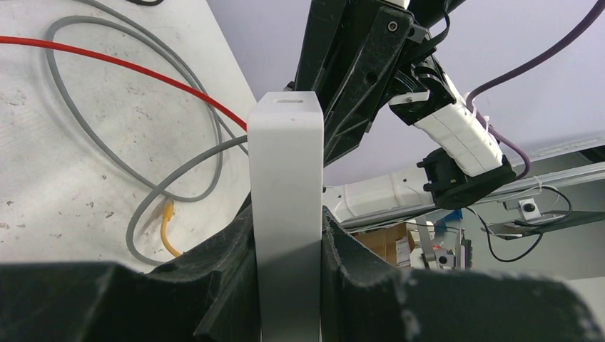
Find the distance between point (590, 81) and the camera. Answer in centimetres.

Roughly 73.7 cm from the viewpoint.

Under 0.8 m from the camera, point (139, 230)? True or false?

true

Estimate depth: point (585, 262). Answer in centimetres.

Estimated at 223.4 cm.

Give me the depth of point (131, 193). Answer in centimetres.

Approximately 38.6 cm.

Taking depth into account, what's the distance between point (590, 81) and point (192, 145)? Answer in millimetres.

Close to 924 mm.

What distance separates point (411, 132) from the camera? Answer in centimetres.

The camera is 82.0 cm from point (411, 132).

